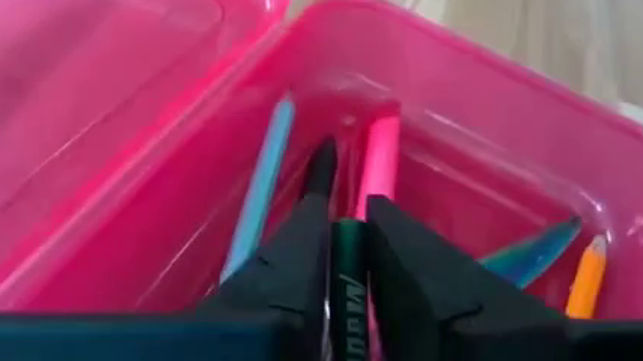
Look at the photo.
Input: how much do we shift the wrist sideways to center the fingers on the pink pen near 378,163
Tell me briefly.
Output: Maybe 1.2 centimeters to the right.
Input: Needed: the hand-frame displacement taking the fingertips to the dark green pen near 348,298. Reply in plain English.
Output: 0.3 centimeters to the left, 0.3 centimeters down and 2.3 centimeters back to reach the dark green pen near 348,298.
Input: What forward distance along the approach axis separates the fingertips from the pink pen near 378,163? Tell me briefly.
Output: Close to 4.7 centimeters.
